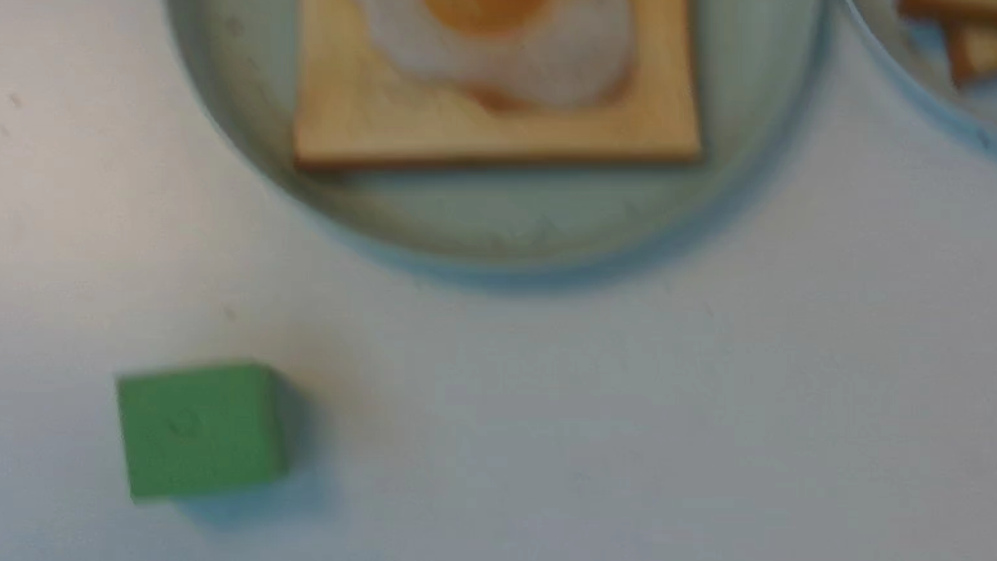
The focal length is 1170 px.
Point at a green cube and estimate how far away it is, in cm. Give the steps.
Position in the image: (204, 442)
Edge pixels: (194, 367), (210, 493)
Apparent span = √((210 - 194)² + (493 - 367)²) = 127 px
Physical span ≈ 3.3 cm
Depth = focal length · physical span / apparent span = 1170 · 3.3 / 127 = 30.4 cm
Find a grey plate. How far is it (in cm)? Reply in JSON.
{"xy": [491, 217], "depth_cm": 35.1}
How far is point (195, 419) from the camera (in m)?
0.304
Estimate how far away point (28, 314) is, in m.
0.332
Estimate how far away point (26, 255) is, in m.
0.333
